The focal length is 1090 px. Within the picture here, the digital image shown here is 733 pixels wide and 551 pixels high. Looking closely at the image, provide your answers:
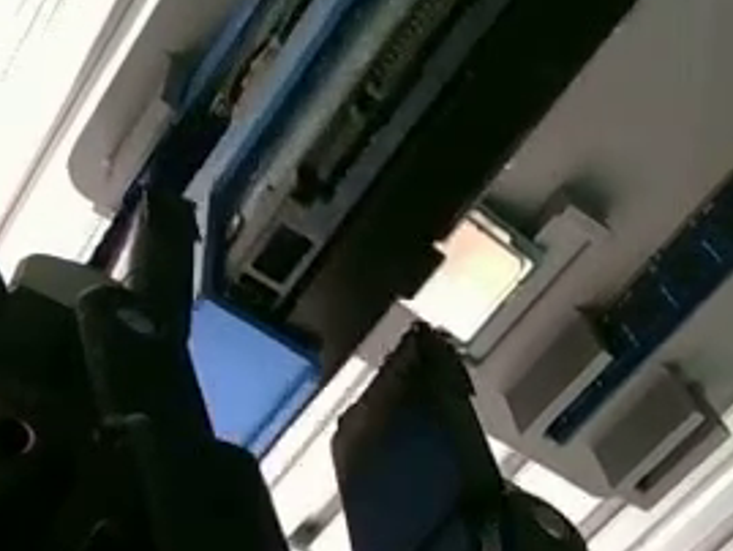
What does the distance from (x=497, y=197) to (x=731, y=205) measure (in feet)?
0.20

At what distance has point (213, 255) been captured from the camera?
158 mm

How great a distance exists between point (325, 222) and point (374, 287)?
12mm

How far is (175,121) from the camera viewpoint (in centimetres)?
27.1

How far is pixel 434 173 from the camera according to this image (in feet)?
0.48

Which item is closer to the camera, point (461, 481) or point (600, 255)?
point (461, 481)

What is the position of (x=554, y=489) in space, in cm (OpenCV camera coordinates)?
(6.2, 7.2, 37.0)

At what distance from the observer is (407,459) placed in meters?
0.14

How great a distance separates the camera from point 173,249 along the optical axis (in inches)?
5.34

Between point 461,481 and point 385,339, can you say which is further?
point 385,339

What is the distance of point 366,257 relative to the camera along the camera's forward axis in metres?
0.15

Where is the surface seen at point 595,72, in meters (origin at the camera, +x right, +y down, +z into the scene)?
(0.058, -0.052, 0.300)

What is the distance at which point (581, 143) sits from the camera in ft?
1.01

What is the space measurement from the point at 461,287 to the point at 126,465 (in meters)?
0.23

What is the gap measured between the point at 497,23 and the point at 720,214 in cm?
19.0

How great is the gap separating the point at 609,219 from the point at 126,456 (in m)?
0.25

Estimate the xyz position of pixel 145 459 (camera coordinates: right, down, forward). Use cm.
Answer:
(-1.8, 1.5, 8.6)

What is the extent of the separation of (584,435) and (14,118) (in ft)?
0.65

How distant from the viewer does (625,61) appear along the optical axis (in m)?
0.30

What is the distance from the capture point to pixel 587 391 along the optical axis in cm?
31.9
